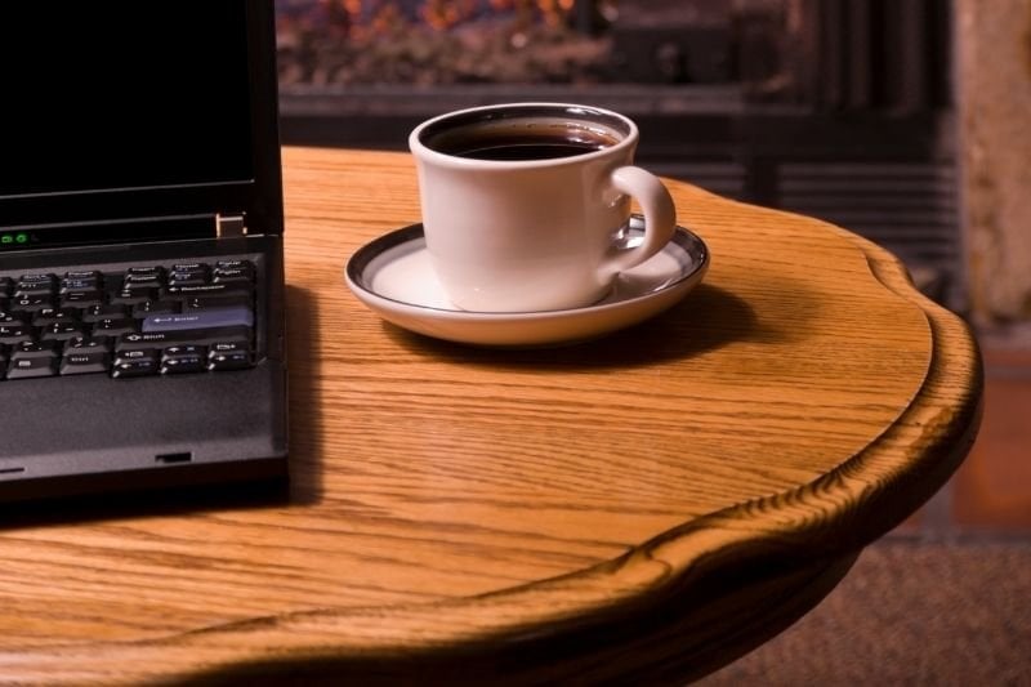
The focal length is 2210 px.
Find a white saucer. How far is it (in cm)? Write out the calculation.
Location: (434, 316)
Edge pixels: (355, 293), (700, 280)
Size in pixels = √((700 - 355)² + (293 - 280)²) = 345 px
True size ≈ 14.4 cm
Depth = focal length · true size / size in pixels = 2210 · 14.4 / 345 = 92.2 cm
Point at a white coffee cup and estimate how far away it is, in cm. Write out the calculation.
Location: (535, 204)
Edge pixels: (422, 196), (674, 214)
Size in pixels = √((674 - 422)² + (214 - 196)²) = 253 px
True size ≈ 10.2 cm
Depth = focal length · true size / size in pixels = 2210 · 10.2 / 253 = 89.1 cm
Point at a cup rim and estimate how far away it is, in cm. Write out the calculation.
Location: (517, 164)
Edge pixels: (409, 141), (638, 133)
Size in pixels = √((638 - 409)² + (141 - 133)²) = 229 px
True size ≈ 9.3 cm
Depth = focal length · true size / size in pixels = 2210 · 9.3 / 229 = 89.8 cm
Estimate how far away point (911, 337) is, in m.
0.909
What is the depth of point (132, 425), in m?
0.811
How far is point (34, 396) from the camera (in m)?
0.838
